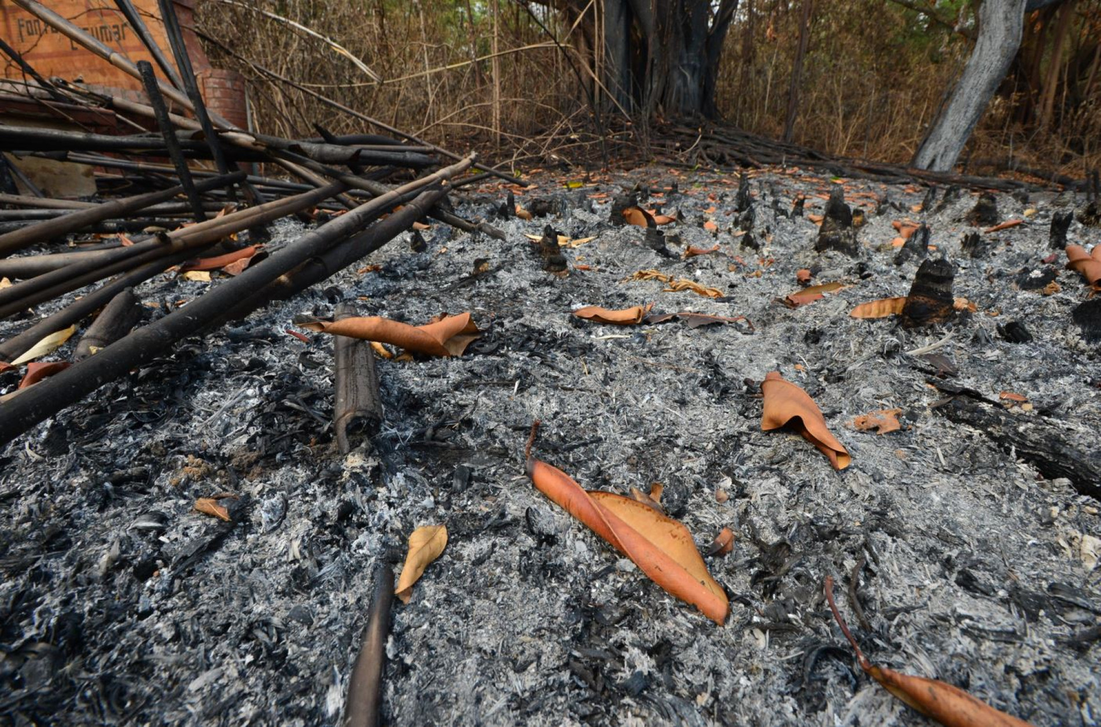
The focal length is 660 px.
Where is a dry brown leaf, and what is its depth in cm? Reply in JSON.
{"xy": [637, 537], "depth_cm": 41.9}
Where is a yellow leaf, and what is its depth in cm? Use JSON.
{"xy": [420, 557], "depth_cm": 41.2}
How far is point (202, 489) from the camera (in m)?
0.439
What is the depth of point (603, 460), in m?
0.496
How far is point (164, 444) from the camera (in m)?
0.466
